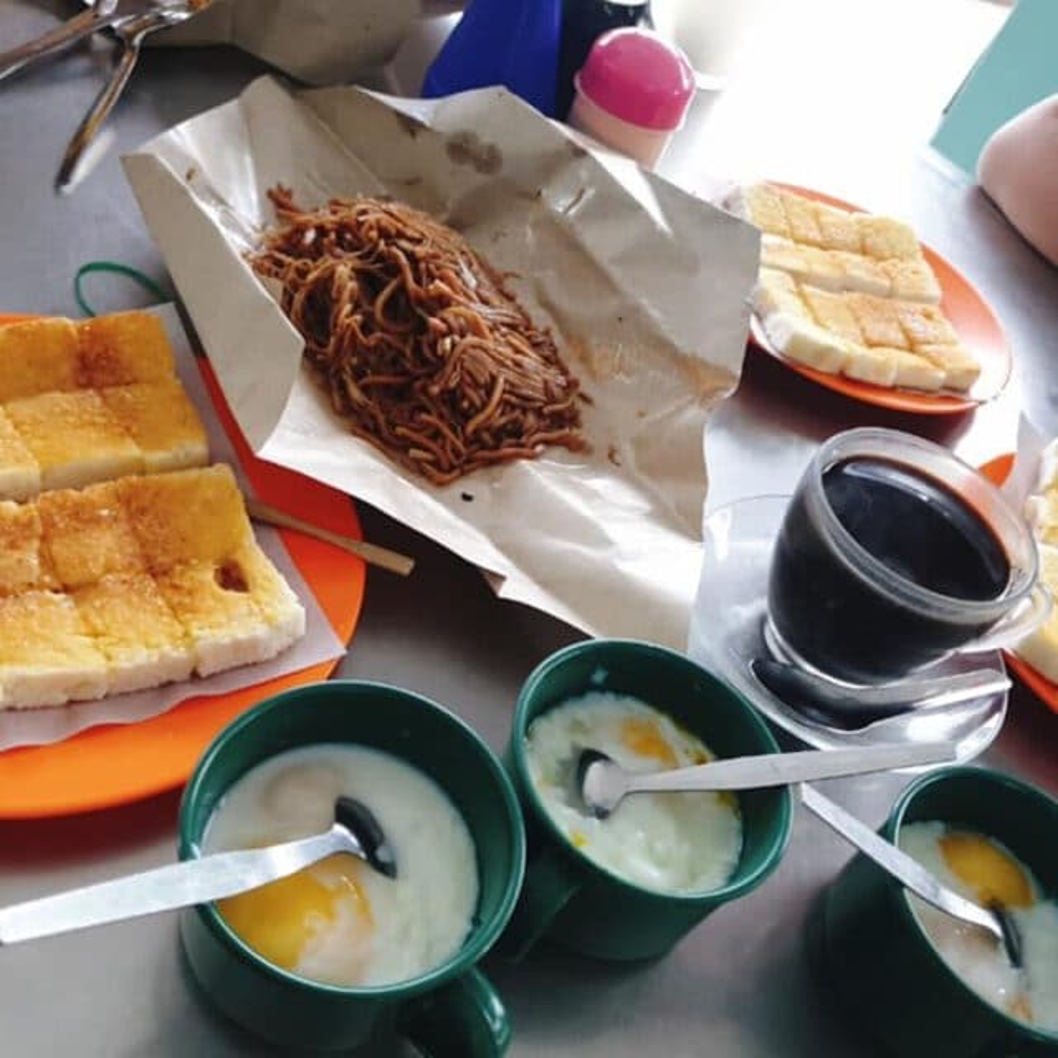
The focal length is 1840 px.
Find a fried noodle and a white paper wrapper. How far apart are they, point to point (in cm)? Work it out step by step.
Fried noodle: pixel (419, 336), depth ≈ 71.7 cm
White paper wrapper: pixel (572, 278), depth ≈ 75.8 cm
Gap across the image ≈ 6.7 cm
Depth gap = 75.8 − 71.7 = 4.1 cm
Straight-line distance = √(gap across the image² + depth gap²) = √(6.7² + 4.1²) = 7.9 cm
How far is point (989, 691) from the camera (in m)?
0.656
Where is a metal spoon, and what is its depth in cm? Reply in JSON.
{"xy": [744, 772], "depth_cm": 53.1}
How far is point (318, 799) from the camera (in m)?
0.517
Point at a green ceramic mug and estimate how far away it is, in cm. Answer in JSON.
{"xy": [386, 1009], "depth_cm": 48.5}
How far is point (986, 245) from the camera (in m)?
0.971
